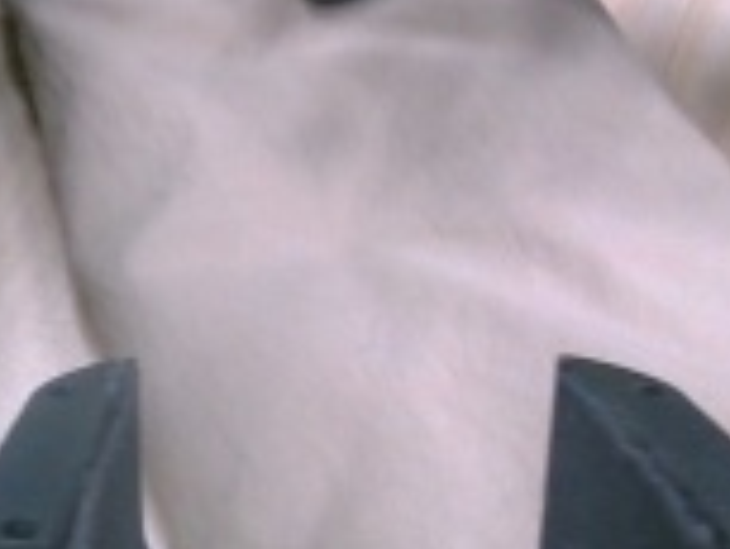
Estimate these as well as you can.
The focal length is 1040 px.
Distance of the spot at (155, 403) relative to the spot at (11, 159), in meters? 0.094
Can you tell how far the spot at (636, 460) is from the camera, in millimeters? 85
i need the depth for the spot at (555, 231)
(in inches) 8.9
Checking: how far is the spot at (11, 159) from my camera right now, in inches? 10.4
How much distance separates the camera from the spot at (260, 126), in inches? 9.6
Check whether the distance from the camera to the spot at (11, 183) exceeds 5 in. yes
